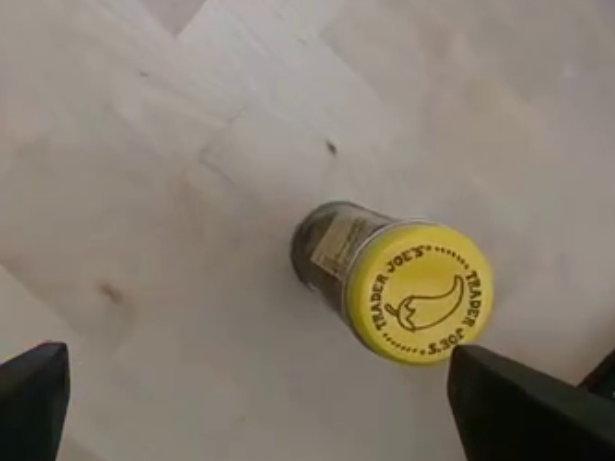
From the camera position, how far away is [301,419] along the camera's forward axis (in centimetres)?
31.8

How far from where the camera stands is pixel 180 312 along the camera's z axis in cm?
29.6

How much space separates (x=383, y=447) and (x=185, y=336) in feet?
0.409

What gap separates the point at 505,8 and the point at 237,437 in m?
0.254

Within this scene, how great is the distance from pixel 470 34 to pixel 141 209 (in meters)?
0.181

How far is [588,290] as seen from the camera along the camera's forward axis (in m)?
0.345

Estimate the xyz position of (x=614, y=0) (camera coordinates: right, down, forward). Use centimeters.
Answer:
(14.6, -11.2, 32.7)

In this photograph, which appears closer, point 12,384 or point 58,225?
point 12,384

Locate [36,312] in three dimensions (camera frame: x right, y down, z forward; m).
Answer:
(-0.135, 0.041, 0.279)

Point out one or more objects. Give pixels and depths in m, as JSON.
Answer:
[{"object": "yellow lid", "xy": [394, 283], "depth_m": 0.206}]

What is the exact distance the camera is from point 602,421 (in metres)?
0.080

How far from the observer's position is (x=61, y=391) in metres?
0.094

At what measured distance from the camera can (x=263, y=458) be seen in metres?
0.316

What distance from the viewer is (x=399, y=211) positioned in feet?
1.036

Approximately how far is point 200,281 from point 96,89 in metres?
0.106

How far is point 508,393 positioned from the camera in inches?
3.64

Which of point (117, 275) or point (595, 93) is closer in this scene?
point (117, 275)

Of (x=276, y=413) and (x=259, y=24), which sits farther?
(x=276, y=413)
